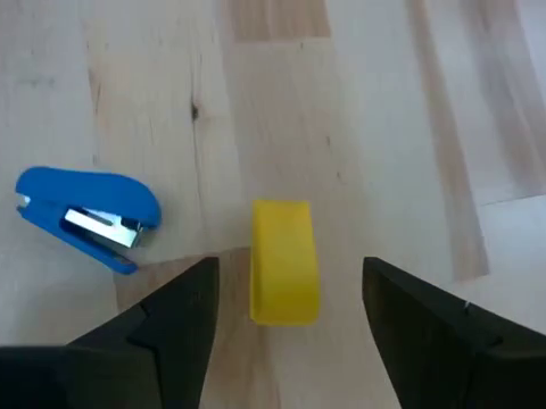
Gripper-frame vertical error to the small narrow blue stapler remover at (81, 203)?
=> 22 mm up.
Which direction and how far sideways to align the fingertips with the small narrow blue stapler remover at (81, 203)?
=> 59 mm left.
